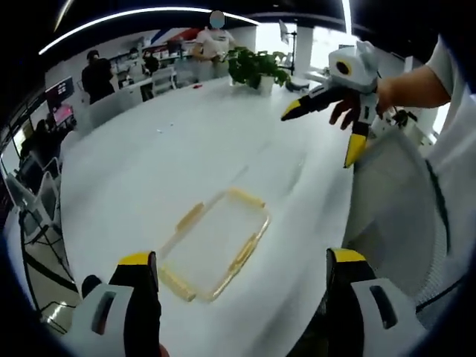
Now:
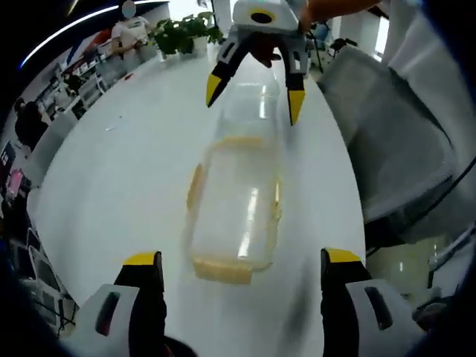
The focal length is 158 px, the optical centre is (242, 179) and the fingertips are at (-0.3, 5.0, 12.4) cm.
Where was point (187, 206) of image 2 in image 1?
[177, 229]
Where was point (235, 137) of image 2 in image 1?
[244, 192]
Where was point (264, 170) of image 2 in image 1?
[247, 231]
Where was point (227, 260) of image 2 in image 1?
[183, 281]
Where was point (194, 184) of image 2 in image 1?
[189, 217]
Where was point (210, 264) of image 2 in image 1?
[173, 278]
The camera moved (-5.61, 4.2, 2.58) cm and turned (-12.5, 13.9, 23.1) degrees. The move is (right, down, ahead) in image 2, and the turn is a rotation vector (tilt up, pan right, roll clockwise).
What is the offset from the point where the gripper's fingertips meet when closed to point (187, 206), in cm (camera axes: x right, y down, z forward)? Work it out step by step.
Same point in image 1: (177, 229)
Lens distortion: small
Corrected for the turn = (177, 229) rotated by (12.5, -13.9, -23.1) degrees = (154, 228)
Shift in x = 154 - 187 = -33 px
Pixels from centre = 154 - 242 = -88 px
Depth = (focal length * move right - pixels from centre * move ahead) / shift = (158 * (-5.61) - (-88) * 2.58) / (-33) = (-886.38 - (-227.04)) / (-33) = -659.34 / (-33) = 20.0 cm
Right of the camera ~ -7.2 cm
Down from the camera ~ 3.6 cm
From the fingertips = (right, down, depth) - fingertips = (-7.2, 3.6, 20.0) - (-0.3, 5.0, 12.4) = (-6.9, -1.4, 7.6) cm
Is that point where the fingertips would close? no
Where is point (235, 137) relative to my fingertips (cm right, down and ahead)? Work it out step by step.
Same point in image 1: (244, 192)
Lens distortion: small
Corrected for the turn = (244, 192) rotated by (12.5, -13.9, -23.1) degrees = (204, 164)
Shift in x = 204 - 235 = -31 px
Pixels from centre = 204 - 242 = -38 px
Depth = (focal length * move right - pixels from centre * move ahead) / shift = (158 * (-5.61) - (-38) * 2.58) / (-31) = (-886.38 - (-98.04)) / (-31) = -788.34 / (-31) = 25.4 cm
Right of the camera = (x - centre x) * depth / focal length = (235 - 242) * 25.4 / 158 = -1.1 cm
Down from the camera = (y - centre y) * depth / focal length = (137 - 179) * 25.4 / 158 = -6.8 cm
From the fingertips = (right, down, depth) - fingertips = (-1.1, -6.8, 25.4) - (-0.3, 5.0, 12.4) = (-0.8, -11.8, 13.0) cm
Is that point where the fingertips would close? no
